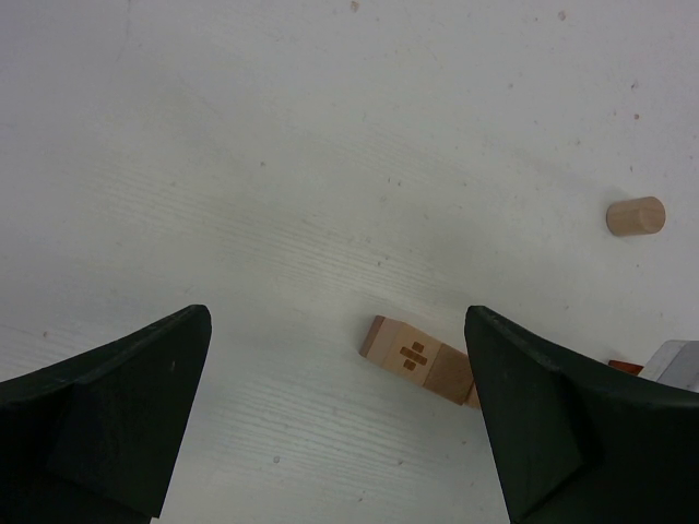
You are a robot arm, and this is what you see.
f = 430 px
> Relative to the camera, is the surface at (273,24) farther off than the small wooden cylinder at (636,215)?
no
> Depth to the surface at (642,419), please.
approximately 6.1 cm
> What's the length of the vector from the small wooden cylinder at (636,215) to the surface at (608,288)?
approximately 6.4 cm
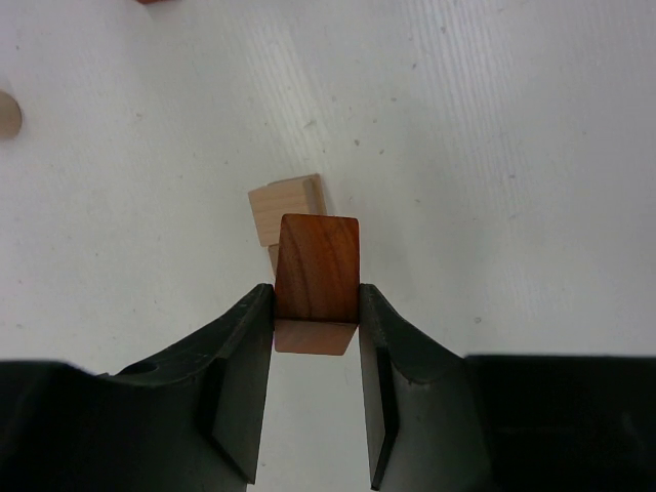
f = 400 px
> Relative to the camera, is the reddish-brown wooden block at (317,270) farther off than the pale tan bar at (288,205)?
no
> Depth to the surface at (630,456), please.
approximately 3.5 cm
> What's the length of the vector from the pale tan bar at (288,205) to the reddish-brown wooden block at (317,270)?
approximately 6.5 cm
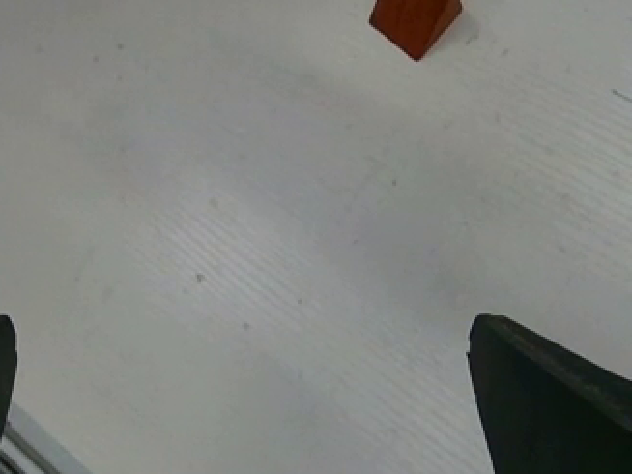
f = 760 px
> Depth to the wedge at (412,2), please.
approximately 30.6 cm
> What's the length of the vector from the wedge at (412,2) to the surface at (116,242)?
approximately 17.5 cm
